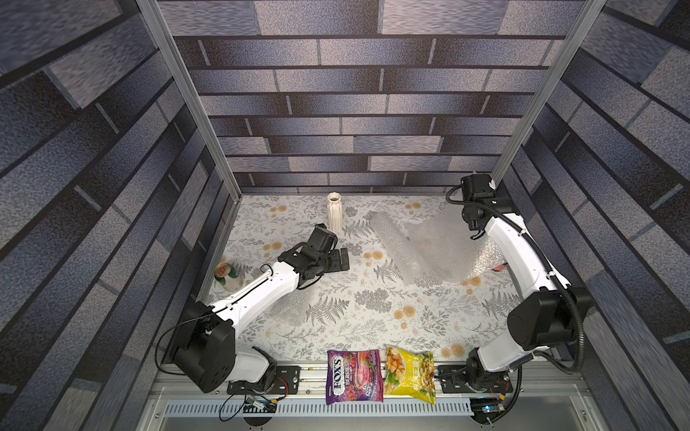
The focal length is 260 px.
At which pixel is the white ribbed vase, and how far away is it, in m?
(335, 214), 1.014 m
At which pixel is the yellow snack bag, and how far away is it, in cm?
(407, 373), 73.6 cm
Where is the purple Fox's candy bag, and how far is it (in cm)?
(352, 374), 73.9 cm
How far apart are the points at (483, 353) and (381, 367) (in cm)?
29.9
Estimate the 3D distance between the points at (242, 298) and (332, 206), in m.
0.558
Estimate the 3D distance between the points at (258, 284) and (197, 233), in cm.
58.9
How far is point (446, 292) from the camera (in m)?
0.926
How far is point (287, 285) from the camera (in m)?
0.557
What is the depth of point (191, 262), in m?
0.922
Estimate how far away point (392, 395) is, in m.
0.723
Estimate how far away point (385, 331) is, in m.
0.849
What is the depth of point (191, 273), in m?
0.924
